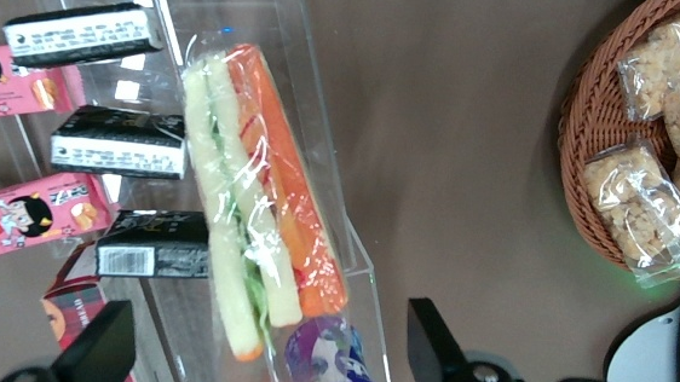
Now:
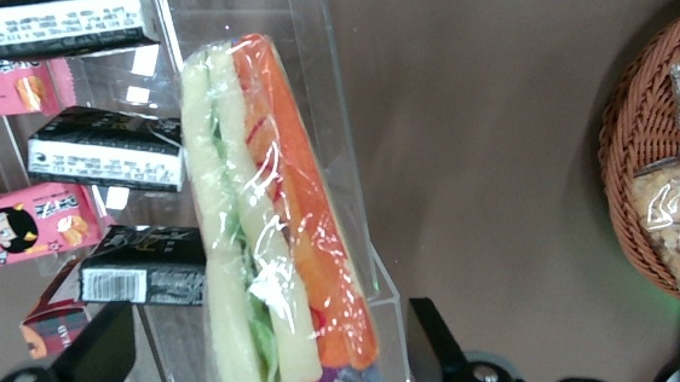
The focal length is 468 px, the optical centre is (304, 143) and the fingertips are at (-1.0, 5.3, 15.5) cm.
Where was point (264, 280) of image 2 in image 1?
[256, 246]
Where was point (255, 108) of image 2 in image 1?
[247, 108]
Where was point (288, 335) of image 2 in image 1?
[275, 288]
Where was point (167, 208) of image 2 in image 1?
[168, 195]
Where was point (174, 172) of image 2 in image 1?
[177, 162]
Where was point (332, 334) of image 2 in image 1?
[310, 287]
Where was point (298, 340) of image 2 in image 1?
[283, 292]
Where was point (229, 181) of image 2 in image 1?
[226, 169]
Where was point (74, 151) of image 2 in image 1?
[91, 145]
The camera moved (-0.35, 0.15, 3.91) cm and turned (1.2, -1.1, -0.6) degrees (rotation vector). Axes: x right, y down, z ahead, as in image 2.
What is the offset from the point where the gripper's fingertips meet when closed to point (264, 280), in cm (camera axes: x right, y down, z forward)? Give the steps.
Match in image 1: (256, 246)
Lens distortion: small
Corrected for the turn = (256, 246) rotated by (-1.2, 1.1, 0.6) degrees = (264, 256)
Parallax in y = 256 - 280 = -24 px
Pixels from centre = 256 - 143 = 113 px
Depth = (focal length * move down - pixels from centre * move ahead) / parallax = (468 * 0.15 - 113 * 3.91) / (-24) = (70.2 - 441.83) / (-24) = -371.63 / (-24) = 15.5 cm
Right of the camera = (x - centre x) * depth / focal length = (264 - 304) * 15.5 / 468 = -1.3 cm
Down from the camera = (y - centre y) * depth / focal length = (280 - 143) * 15.5 / 468 = 4.5 cm
Offset = (right, down, depth) - fingertips = (-1.3, 4.5, 15.5) - (-1.0, 5.3, 15.5) = (-0.3, -0.8, 0.0) cm
Between the fingers? yes
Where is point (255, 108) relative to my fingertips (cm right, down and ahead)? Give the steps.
Match in image 1: (247, 108)
Lens distortion: small
Corrected for the turn = (247, 108) rotated by (-1.2, 1.1, 0.6) degrees = (256, 117)
Parallax in y = 117 - 108 = 9 px, too small to triangulate
Depth by eye ~ 18.7 cm
Right of the camera = (x - centre x) * depth / focal length = (255 - 304) * 18.7 / 468 = -2.0 cm
Down from the camera = (y - centre y) * depth / focal length = (108 - 143) * 18.7 / 468 = -1.4 cm
Offset = (right, down, depth) - fingertips = (-2.0, -1.4, 18.7) - (-1.0, 5.3, 15.5) = (-1.0, -6.7, 3.2) cm
Between the fingers? no
